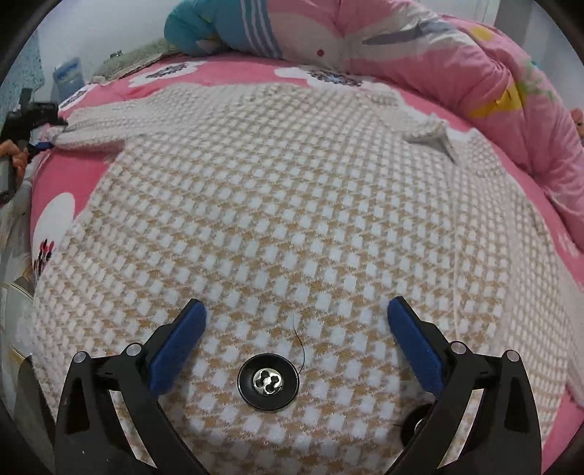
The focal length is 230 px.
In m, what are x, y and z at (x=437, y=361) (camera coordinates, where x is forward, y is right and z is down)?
(0.064, 0.053, 0.045)

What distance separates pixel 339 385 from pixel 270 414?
0.036 meters

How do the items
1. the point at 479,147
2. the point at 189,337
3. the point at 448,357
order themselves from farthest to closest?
1. the point at 479,147
2. the point at 189,337
3. the point at 448,357

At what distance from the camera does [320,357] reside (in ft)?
0.323

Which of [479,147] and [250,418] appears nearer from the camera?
[250,418]

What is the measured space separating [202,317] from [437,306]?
0.431 feet

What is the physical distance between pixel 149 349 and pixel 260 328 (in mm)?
55

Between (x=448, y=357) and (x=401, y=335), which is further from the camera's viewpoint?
(x=401, y=335)

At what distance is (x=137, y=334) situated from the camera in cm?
9.1

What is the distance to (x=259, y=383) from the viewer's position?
88mm

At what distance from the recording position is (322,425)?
8.0cm

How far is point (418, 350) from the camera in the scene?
78mm

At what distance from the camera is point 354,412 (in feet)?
0.272

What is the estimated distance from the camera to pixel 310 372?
0.095 metres

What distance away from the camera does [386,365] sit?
96mm

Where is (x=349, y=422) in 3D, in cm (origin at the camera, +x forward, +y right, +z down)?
(8.0, 2.5, 8.6)

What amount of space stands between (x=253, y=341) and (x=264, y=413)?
1.46 inches

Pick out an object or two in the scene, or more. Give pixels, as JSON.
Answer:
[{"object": "pink floral blanket", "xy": [73, 172]}, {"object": "beige-and-white checked knit coat", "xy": [292, 205]}]
